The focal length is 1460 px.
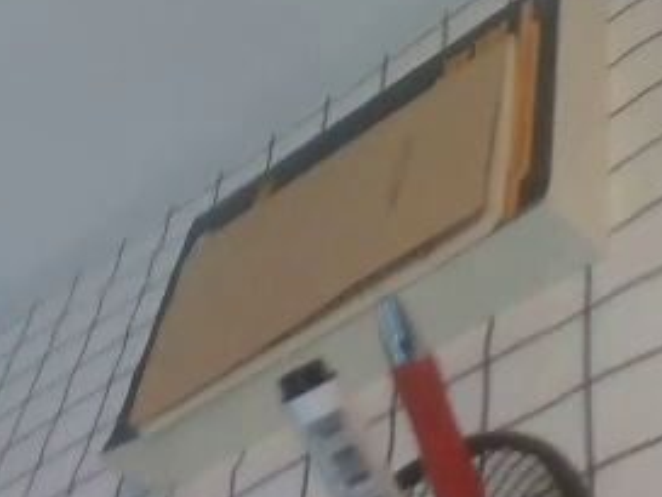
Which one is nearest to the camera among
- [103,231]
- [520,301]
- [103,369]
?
[520,301]

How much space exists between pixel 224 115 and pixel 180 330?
243 mm

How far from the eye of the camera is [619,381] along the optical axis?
494mm

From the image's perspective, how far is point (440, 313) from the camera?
22.79 inches

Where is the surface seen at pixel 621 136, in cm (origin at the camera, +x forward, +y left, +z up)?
(59.8, -11.9, 4.6)

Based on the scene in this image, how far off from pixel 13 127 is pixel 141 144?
0.082 m

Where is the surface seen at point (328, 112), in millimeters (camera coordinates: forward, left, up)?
(871, 1, 81)

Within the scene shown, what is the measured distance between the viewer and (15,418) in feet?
3.020

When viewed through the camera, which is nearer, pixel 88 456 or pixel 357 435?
pixel 357 435

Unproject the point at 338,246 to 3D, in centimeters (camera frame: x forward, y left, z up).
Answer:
(62.0, -0.3, 0.1)

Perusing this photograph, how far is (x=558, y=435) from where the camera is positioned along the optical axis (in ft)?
1.640

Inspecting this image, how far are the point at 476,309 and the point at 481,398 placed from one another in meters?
0.043

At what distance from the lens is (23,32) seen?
34.58 inches

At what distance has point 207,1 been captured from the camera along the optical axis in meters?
0.849

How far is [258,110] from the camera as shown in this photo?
90.0cm

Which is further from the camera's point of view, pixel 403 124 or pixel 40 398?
pixel 40 398

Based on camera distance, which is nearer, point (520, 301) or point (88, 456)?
point (520, 301)

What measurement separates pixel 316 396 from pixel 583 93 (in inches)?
11.91

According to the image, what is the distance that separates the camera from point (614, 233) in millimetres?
555

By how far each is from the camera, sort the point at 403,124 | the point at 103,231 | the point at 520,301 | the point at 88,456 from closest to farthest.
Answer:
1. the point at 520,301
2. the point at 403,124
3. the point at 88,456
4. the point at 103,231

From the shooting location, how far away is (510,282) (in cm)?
56.3

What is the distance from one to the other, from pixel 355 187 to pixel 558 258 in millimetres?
127

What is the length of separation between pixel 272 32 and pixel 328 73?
0.141 feet
